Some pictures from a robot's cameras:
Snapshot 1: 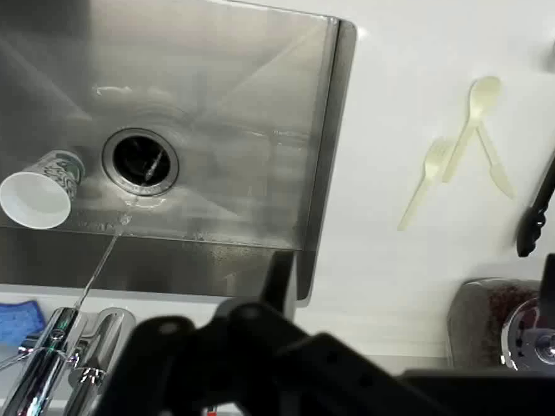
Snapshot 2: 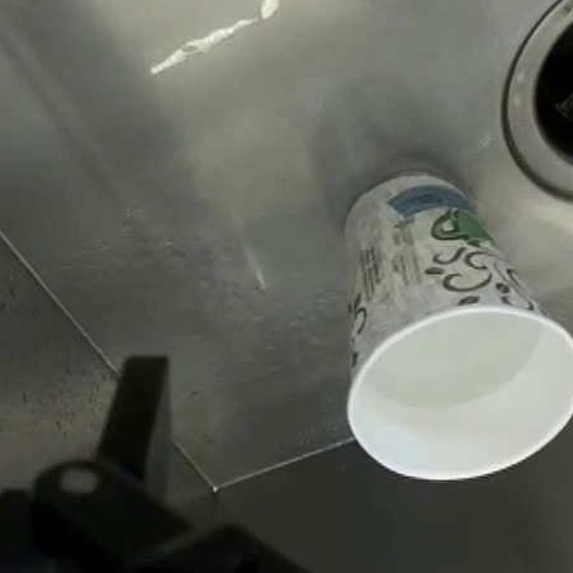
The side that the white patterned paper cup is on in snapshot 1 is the left.
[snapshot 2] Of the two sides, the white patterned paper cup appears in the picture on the right.
